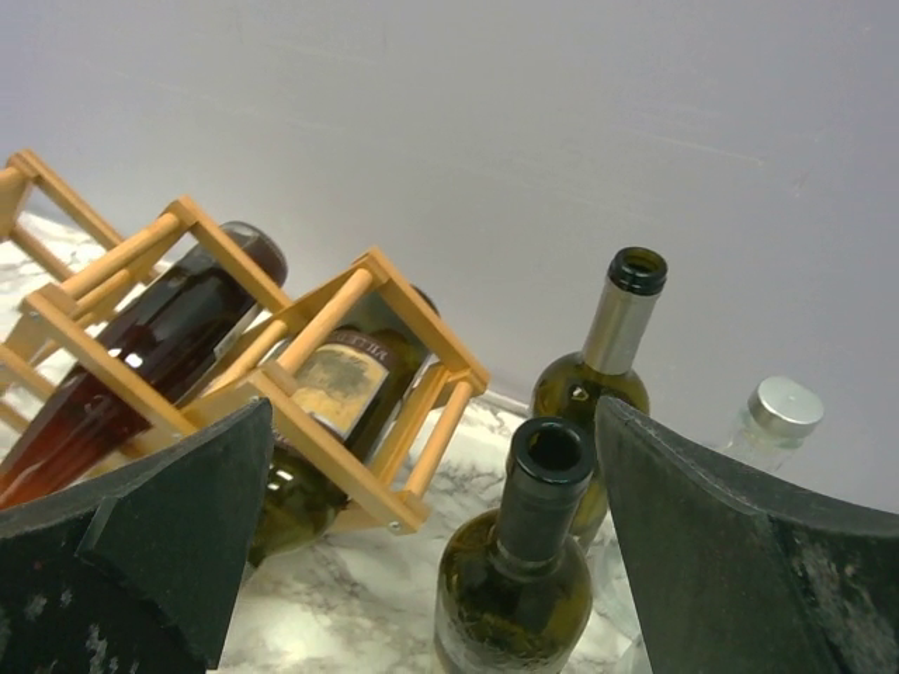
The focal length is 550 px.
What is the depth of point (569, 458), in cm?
19.3
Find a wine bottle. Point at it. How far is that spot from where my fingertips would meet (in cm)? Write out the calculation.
Where the fingertips would meet: pixel (432, 413), depth ≈ 14.9 cm
Wine bottle: pixel (513, 576), depth ≈ 23.0 cm
Forward = object depth - fingertip depth = 23.0 - 14.9 = 8.1 cm
Right of the fingertips ≈ 3.1 cm
Down from the fingertips ≈ 7.9 cm
Straight-line distance = √(forward² + right² + down²) = √(8.1² + 3.1² + 7.9²) = 11.7 cm
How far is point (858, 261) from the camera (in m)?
0.366
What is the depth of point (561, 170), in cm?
41.8
